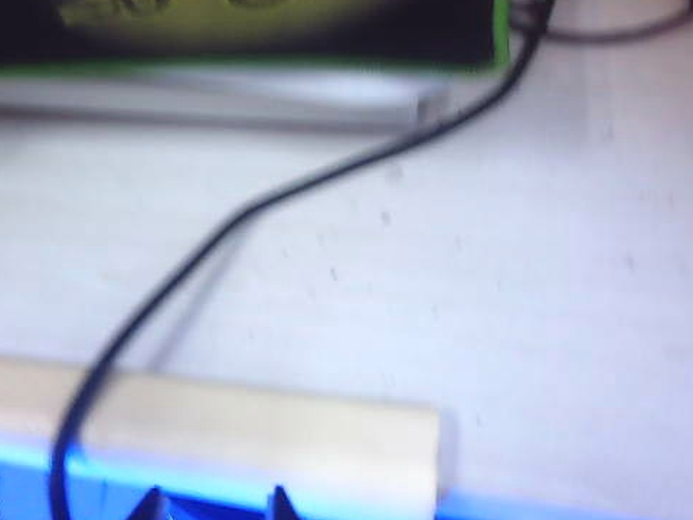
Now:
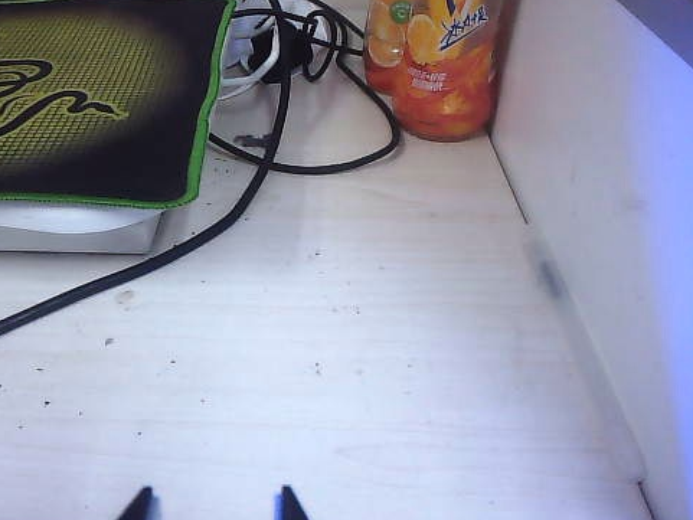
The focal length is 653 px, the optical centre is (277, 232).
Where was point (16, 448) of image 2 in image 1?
[310, 315]
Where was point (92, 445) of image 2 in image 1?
[386, 319]
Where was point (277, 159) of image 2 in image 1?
[549, 25]
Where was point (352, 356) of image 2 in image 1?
[666, 250]
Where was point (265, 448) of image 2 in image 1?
[575, 341]
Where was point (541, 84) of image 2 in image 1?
out of view
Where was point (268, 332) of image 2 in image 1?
[561, 218]
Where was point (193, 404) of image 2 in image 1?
[486, 288]
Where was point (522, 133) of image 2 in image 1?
out of view
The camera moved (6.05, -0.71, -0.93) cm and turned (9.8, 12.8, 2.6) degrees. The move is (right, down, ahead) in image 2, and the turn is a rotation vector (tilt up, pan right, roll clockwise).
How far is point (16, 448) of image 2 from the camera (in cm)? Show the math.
Same point in image 1: (310, 315)
Lens distortion: small
With the camera's turn undone = (310, 315) rotated by (-9.8, -12.8, -2.6) degrees = (168, 436)
Disparity in x = 168 - 16 = 152 px
Pixels from centre = 168 - 277 = -109 px
Depth = (focal length * move right - pixels from centre * move ahead) / disparity = (653 * 6.05 - (-109) * (-0.93)) / 152 = (3950.65 - 101.37) / 152 = 3849.28 / 152 = 25.3 cm
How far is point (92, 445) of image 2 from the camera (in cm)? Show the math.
Same point in image 1: (386, 319)
Lens distortion: small
With the camera's turn undone = (386, 319) rotated by (-9.8, -12.8, -2.6) degrees = (247, 433)
Disparity in x = 247 - 92 = 155 px
Pixels from centre = 247 - 277 = -30 px
Depth = (focal length * move right - pixels from centre * move ahead) / disparity = (653 * 6.05 - (-30) * (-0.93)) / 155 = (3950.65 - 27.9) / 155 = 3922.75 / 155 = 25.3 cm
